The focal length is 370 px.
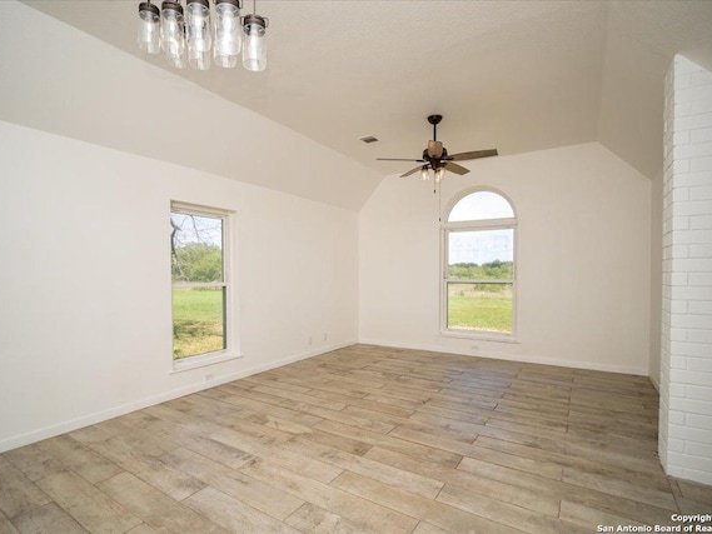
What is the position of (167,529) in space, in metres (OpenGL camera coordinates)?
(-0.99, -1.37, -1.88)

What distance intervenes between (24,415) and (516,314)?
5698 mm

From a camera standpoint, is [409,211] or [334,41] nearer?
[334,41]

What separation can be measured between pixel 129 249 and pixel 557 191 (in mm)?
5413

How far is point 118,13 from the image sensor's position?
2.26m

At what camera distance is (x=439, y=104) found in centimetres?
377

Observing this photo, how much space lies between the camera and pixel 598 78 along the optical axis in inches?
129

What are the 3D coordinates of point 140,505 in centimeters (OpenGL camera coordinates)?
(-124, -138, -207)

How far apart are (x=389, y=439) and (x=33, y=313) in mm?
3000

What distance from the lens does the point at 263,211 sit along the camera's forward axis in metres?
4.98

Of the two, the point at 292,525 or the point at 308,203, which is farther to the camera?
the point at 308,203

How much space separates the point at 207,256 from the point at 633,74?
14.6 ft

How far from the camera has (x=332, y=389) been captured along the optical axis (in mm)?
4191

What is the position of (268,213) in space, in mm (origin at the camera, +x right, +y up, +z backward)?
(-1226, 746, -5059)

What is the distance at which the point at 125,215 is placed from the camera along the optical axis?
341 cm

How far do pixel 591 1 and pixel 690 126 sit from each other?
1.01 m

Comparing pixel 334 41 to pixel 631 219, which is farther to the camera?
pixel 631 219

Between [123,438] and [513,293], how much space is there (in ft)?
16.8

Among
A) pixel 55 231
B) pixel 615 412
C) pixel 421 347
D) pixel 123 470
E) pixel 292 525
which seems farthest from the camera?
pixel 421 347

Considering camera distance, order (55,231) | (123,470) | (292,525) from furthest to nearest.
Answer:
(55,231)
(123,470)
(292,525)

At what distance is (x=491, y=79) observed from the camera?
3310 mm

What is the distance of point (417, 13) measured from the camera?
241cm

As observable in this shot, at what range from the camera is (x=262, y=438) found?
2.94 meters
